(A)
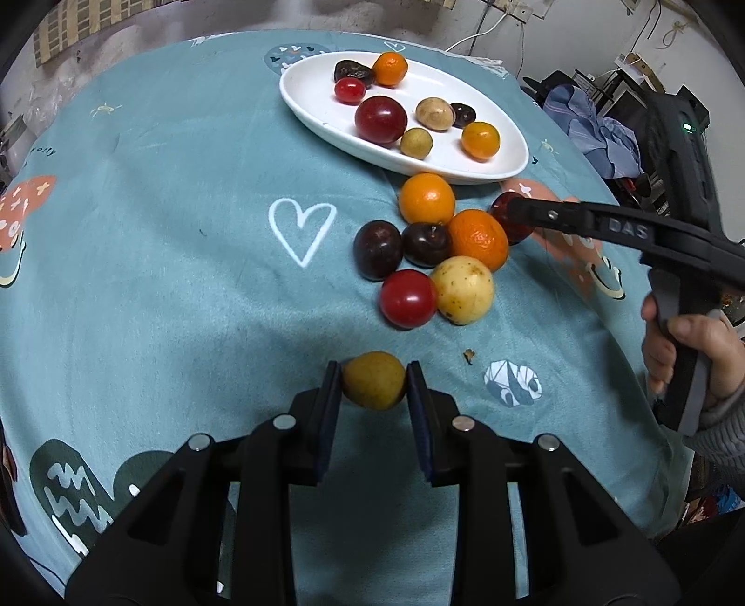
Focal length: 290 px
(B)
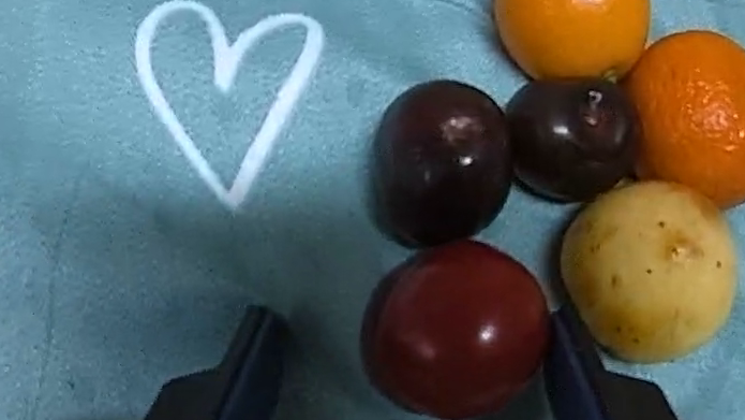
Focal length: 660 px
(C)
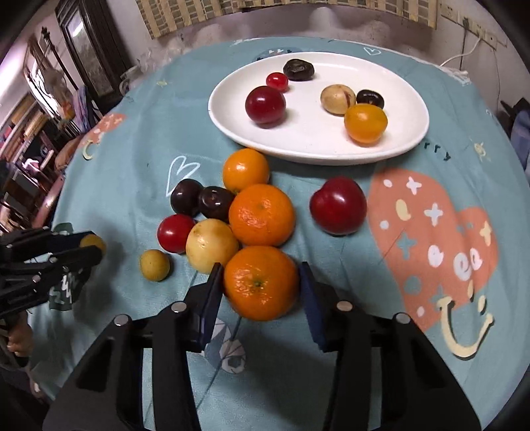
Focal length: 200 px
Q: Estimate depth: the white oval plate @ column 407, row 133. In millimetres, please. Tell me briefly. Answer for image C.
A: Roughly 148 mm.
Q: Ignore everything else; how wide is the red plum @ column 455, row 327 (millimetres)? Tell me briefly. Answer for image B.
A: That'd be about 33 mm.
